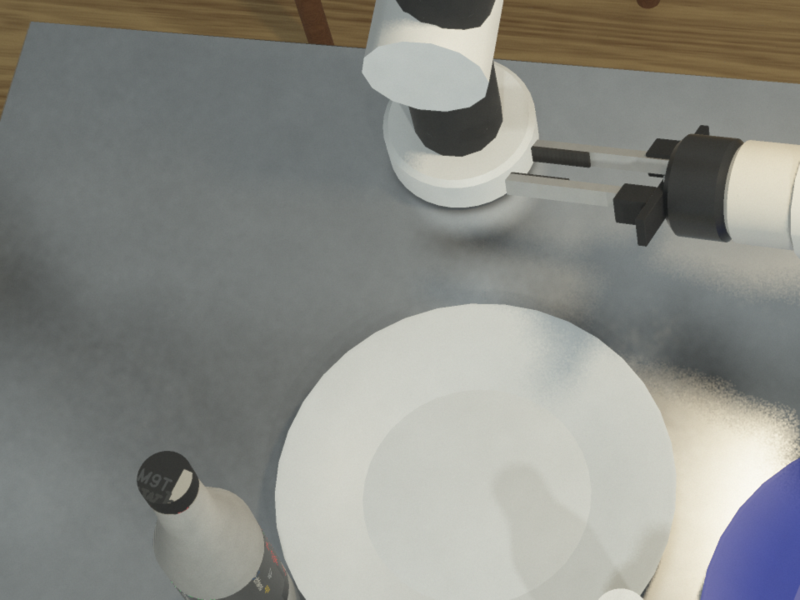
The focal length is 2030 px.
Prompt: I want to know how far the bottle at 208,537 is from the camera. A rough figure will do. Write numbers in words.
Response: One hundred eleven centimetres.

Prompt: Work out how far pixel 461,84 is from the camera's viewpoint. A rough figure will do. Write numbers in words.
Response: One hundred twenty-five centimetres.

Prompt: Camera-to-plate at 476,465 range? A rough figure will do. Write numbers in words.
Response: One hundred twenty-nine centimetres.

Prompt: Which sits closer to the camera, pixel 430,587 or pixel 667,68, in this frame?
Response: Pixel 430,587.

